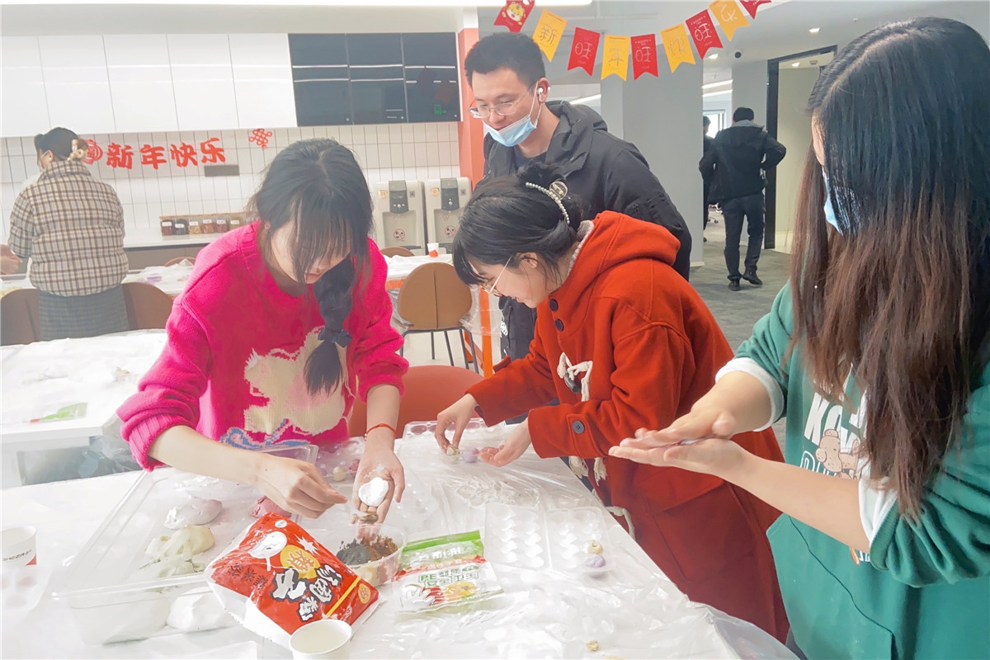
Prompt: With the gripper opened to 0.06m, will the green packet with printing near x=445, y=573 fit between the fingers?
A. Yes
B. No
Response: B.

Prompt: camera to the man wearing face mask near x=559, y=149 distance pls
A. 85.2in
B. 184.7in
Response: A.

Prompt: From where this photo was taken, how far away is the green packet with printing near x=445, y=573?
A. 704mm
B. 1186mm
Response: B.

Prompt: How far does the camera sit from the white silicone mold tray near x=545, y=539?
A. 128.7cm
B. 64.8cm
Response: A.

